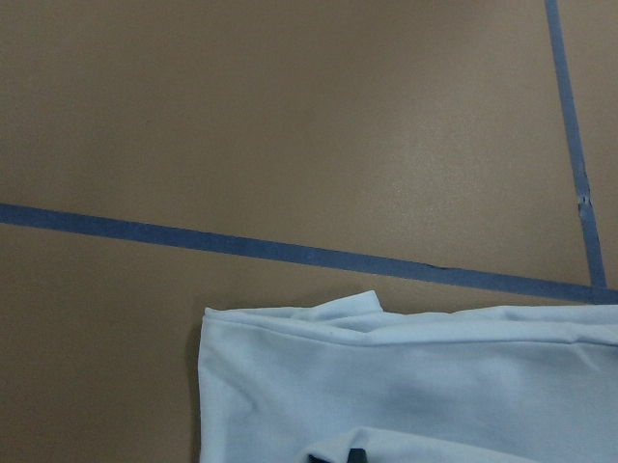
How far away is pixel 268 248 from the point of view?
233 millimetres

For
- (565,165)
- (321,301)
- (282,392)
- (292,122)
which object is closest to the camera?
(282,392)

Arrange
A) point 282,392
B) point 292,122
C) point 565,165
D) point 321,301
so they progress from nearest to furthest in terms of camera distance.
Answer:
point 282,392 < point 321,301 < point 292,122 < point 565,165

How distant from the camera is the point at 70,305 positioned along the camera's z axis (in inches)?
8.29

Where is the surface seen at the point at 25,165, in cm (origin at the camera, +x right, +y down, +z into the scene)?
(-14.7, -3.6, 23.2)

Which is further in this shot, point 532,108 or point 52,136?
point 532,108

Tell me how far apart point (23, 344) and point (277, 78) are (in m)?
0.196

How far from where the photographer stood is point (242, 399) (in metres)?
0.200

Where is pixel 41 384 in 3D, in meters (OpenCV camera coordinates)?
(-0.118, 0.066, 0.197)

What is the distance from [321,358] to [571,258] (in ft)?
0.532

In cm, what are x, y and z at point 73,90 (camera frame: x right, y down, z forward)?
(-13.3, -8.1, 25.3)

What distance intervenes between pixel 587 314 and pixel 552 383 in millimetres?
45

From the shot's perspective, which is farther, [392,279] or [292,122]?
[292,122]

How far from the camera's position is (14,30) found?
10.29 inches

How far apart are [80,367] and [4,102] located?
0.501 ft

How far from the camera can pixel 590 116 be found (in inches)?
11.96

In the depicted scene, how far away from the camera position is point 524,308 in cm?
23.7

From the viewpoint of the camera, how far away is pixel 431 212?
25.7cm

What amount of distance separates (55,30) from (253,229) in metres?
0.172

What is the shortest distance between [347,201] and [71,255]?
14.4 cm

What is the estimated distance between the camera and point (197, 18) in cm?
28.4

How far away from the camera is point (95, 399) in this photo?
0.197 m
